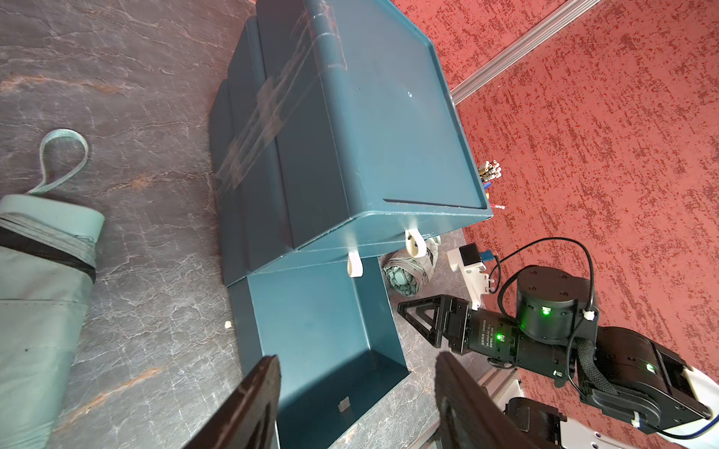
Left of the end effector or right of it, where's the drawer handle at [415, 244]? Right
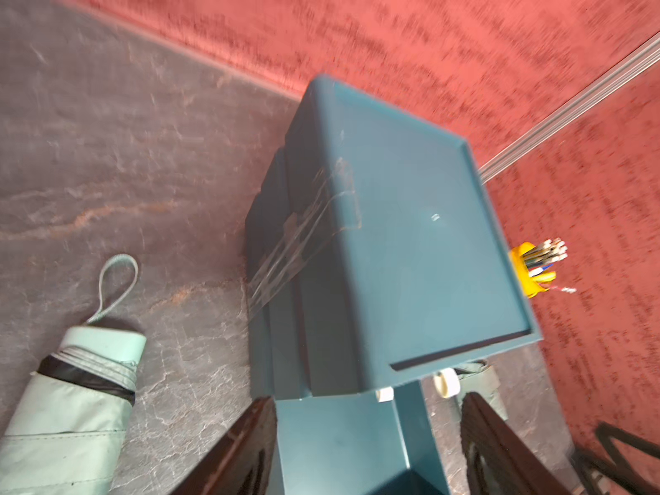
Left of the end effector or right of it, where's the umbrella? Left
